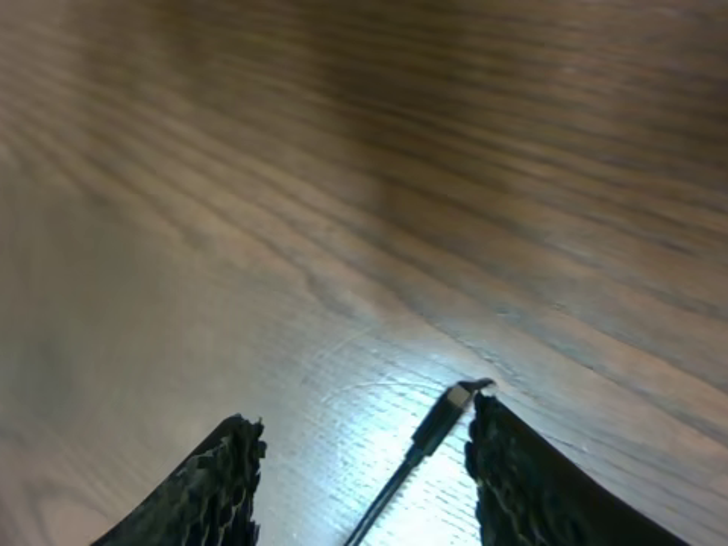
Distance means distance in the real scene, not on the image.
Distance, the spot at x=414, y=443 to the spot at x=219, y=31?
Approximately 22 centimeters.

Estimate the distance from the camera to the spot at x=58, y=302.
About 31 centimeters.

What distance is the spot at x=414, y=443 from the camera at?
The spot at x=414, y=443 sits about 21 centimeters away.

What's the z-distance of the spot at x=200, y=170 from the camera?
Somewhere near 25 centimeters.

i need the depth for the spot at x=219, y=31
Close to 24 centimeters.

